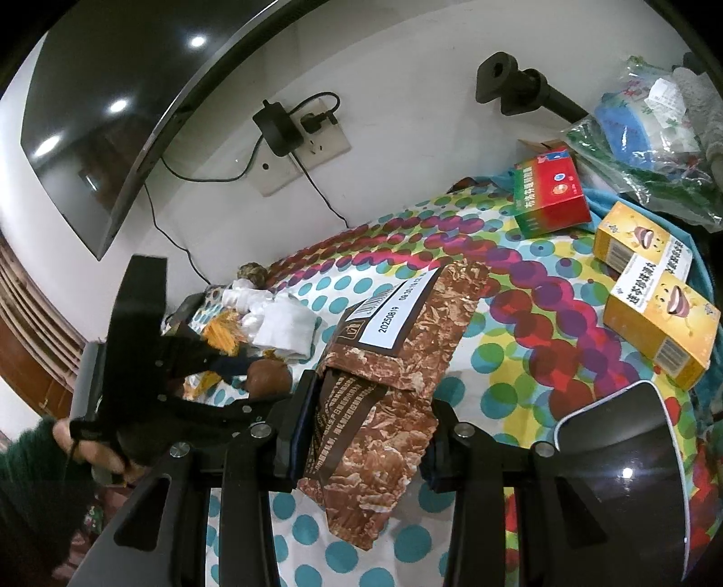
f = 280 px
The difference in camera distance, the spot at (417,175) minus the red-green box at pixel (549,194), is 6.4 inches.
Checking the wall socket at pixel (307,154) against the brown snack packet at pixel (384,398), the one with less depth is the brown snack packet.
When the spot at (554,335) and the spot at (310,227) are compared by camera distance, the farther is the spot at (310,227).
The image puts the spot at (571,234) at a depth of 7.7 inches.
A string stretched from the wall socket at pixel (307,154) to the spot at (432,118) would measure 7.0 inches.
